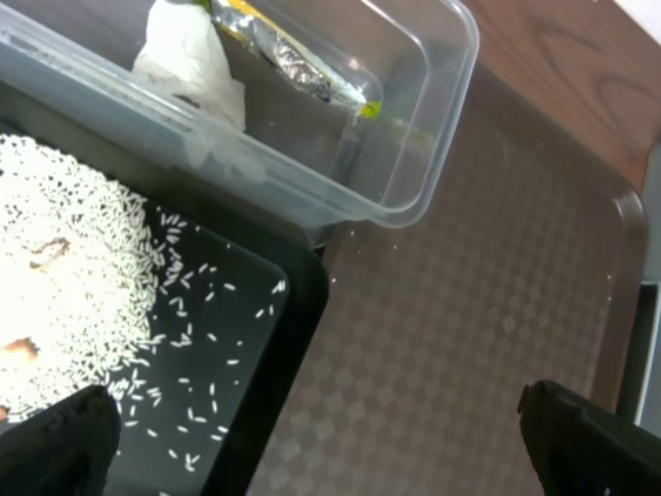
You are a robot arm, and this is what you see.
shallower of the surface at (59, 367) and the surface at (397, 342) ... The surface at (59, 367).
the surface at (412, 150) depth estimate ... 0.237 m.
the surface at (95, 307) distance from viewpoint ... 0.241 m.
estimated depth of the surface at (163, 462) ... 0.248 m.
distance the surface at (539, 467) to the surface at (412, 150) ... 0.174 m.
